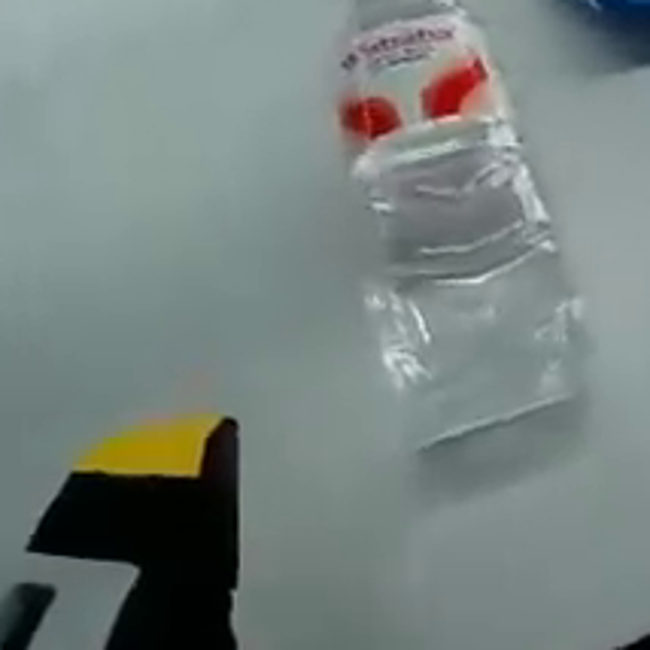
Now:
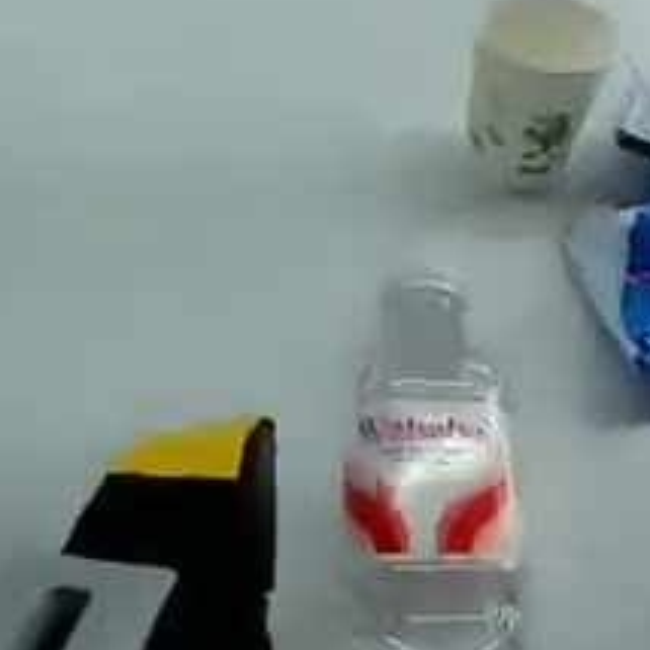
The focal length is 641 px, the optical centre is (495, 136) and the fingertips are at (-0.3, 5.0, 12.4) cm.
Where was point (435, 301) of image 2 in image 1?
out of view
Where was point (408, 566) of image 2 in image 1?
[414, 173]
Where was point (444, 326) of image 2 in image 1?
out of view
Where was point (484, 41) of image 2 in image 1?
out of view
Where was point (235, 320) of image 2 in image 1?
[234, 88]
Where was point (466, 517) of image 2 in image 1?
[449, 88]
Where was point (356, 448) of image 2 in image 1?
[344, 82]
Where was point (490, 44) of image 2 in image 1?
out of view
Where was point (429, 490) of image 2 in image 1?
[410, 77]
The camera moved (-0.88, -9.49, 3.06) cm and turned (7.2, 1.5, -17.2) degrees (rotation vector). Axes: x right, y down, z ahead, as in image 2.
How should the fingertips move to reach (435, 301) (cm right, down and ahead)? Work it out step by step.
Match in image 1: out of view, so can't triangulate
Depth by eye ≈ 22.1 cm
Right of the camera = (x - centre x) × depth / focal length = (435 - 495) × 22.1 / 641 = -2.1 cm
Down from the camera = (y - centre y) × depth / focal length = (301 - 136) × 22.1 / 641 = 5.7 cm
Offset = (right, down, depth) - fingertips = (-2.1, 5.7, 22.1) - (-0.3, 5.0, 12.4) = (-1.8, 0.7, 9.7) cm
Would the fingertips close on that exact spot? no
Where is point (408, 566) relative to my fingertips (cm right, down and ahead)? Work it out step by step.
Match in image 1: (414, 173)
Lens distortion: too large to triangulate
Depth by eye ≈ 13.6 cm
Right of the camera ≈ -2.2 cm
Down from the camera ≈ 11.0 cm
Offset = (right, down, depth) - fingertips = (-2.2, 11.0, 13.6) - (-0.3, 5.0, 12.4) = (-1.9, 6.0, 1.2) cm
Would the fingertips close on that exact spot? no
